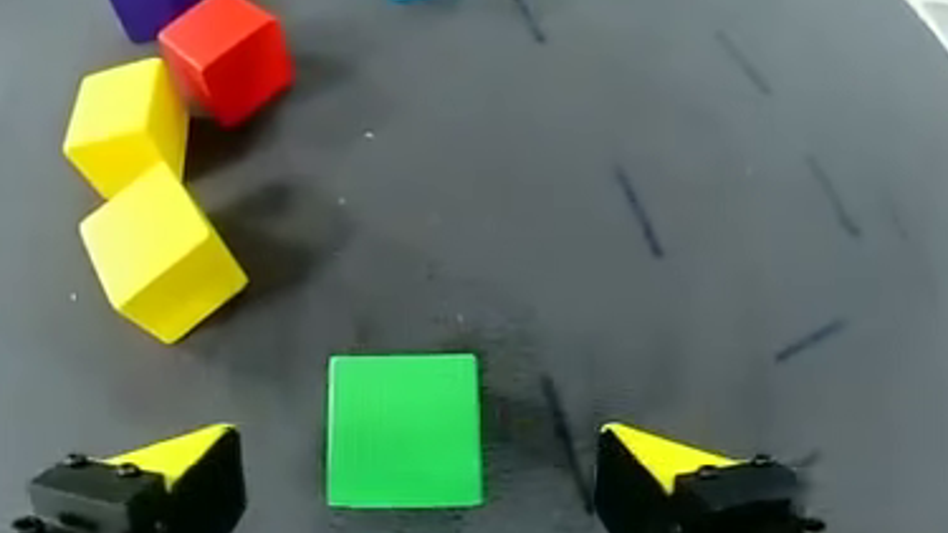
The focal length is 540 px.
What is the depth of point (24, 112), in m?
0.175
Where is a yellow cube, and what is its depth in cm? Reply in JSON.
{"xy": [165, 269], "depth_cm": 11.1}
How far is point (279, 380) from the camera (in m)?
0.130
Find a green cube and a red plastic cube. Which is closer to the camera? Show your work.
Green cube: at (403, 413), depth ≈ 9.7 cm
Red plastic cube: at (223, 49), depth ≈ 14.2 cm
Comparison: 9.7 < 14.2
Answer: green cube
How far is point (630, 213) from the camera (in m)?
0.151
